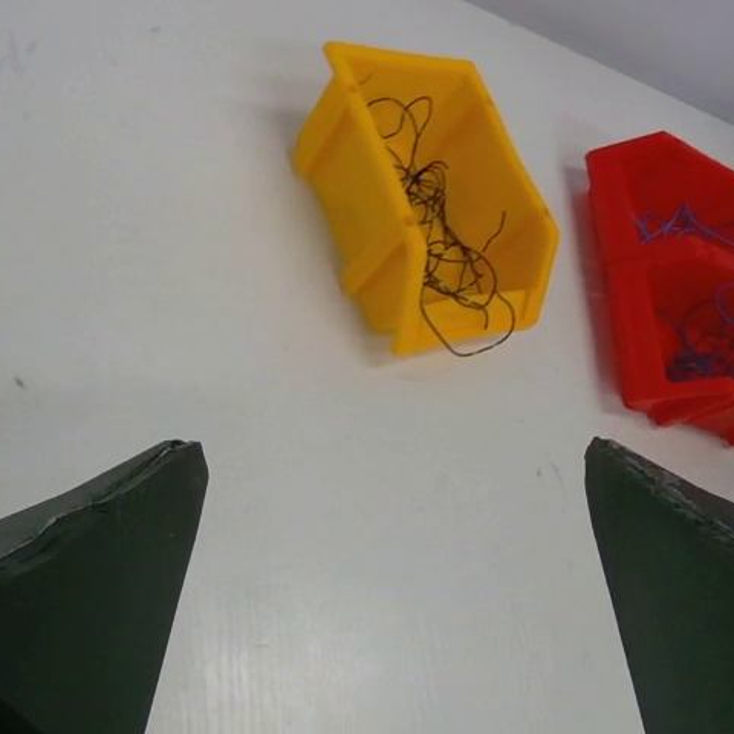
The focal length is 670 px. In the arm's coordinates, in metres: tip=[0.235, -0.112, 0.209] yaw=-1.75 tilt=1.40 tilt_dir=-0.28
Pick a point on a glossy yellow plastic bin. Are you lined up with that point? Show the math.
Glossy yellow plastic bin: at (500, 220)
Going straight down, the gripper lands at: (184, 592)
Gap right in the image ≈ 0.153 m
Gap up in the image ≈ 0.240 m
Image right, in the arm's axes = (cos(yaw), sin(yaw)) = (cos(-1.75), sin(-1.75)) = (-0.178, -0.984)
Image up, in the arm's axes = (-sin(yaw), cos(yaw)) = (0.984, -0.178)
Move = gap right × image right + gap up × image up = 0.153 × (-0.178, -0.984) + 0.240 × (0.984, -0.178) = (0.209, -0.193) m
Goal = tip + move = (0.235, -0.112) + (0.209, -0.193) = (0.444, -0.305) m
Length of the move = √(0.209² + (-0.193)²) = 0.284 m
Lined up (within 0.02 m)? 0.284 ≥ 0.02, so no
